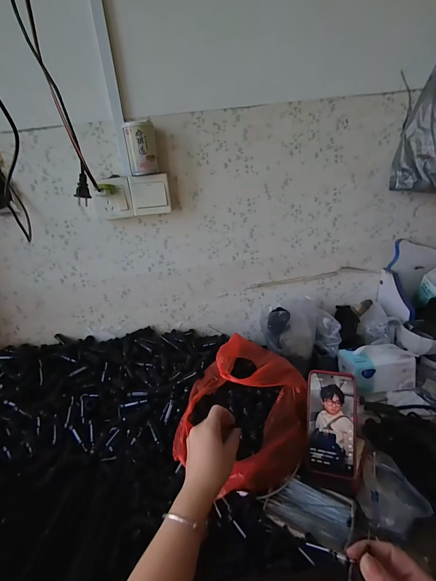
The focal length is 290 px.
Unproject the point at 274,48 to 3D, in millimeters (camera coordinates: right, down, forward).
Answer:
(138, -596, 717)

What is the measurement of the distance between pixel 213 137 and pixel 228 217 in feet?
0.61

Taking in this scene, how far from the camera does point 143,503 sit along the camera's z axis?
484mm

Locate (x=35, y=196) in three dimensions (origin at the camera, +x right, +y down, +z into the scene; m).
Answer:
(-0.416, -0.215, 0.665)

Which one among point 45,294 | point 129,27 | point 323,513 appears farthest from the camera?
point 45,294

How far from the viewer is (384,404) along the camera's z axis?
66.8 cm

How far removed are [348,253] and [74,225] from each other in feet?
2.36

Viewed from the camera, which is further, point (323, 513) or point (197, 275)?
point (197, 275)

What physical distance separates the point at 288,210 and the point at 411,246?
1.261 feet

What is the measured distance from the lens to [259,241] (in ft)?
2.52

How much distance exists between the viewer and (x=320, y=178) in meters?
0.73

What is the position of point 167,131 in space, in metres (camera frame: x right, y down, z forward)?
(-0.112, -0.352, 0.646)

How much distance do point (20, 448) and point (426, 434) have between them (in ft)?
2.58

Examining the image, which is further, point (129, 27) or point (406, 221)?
point (406, 221)

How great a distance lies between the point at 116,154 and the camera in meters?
0.66

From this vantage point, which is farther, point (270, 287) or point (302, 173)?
point (270, 287)

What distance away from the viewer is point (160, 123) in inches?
25.12

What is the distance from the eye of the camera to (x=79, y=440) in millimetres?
611

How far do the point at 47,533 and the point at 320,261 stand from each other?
80.7 cm

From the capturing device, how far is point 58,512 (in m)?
0.49

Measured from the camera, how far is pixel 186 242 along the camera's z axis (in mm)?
749

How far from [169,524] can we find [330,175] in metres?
0.76

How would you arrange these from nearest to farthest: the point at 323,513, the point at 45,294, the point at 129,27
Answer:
the point at 323,513
the point at 129,27
the point at 45,294
